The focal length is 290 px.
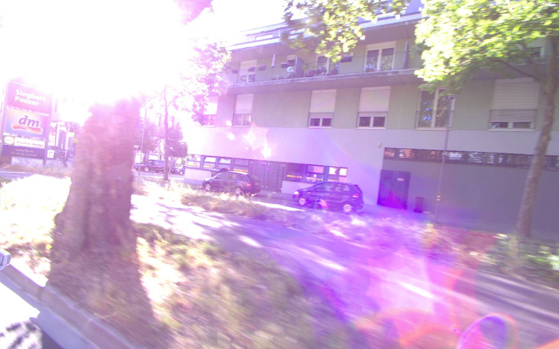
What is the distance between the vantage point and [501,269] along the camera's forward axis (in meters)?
5.12

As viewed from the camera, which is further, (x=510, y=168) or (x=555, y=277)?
(x=510, y=168)

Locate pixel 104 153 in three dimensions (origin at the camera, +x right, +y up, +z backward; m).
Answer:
(-2.25, 0.35, -3.66)

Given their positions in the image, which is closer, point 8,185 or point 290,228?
point 290,228

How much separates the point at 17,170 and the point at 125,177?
53.9 ft

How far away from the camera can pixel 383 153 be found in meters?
19.1

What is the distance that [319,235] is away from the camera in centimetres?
663

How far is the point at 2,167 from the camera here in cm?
1583

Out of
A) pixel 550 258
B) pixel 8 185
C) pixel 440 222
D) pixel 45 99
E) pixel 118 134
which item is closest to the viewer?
pixel 118 134

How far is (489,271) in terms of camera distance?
5.03 m

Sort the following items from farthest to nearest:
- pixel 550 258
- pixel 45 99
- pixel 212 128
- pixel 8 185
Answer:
pixel 212 128
pixel 45 99
pixel 8 185
pixel 550 258

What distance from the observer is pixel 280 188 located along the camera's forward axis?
2307 centimetres

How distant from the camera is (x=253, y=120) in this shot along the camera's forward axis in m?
24.7

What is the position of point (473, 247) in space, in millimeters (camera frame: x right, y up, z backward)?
(3995, -1291, -5946)

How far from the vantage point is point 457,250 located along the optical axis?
219 inches

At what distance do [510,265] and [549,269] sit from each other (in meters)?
0.58

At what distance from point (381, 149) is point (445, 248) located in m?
14.2

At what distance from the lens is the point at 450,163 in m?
17.1

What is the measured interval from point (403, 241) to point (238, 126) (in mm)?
21547

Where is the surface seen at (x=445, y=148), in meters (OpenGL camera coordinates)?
(9.90, 1.97, -17.24)

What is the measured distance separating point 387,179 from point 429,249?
13453mm

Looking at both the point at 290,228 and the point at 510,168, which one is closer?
the point at 290,228

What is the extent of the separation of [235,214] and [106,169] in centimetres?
469
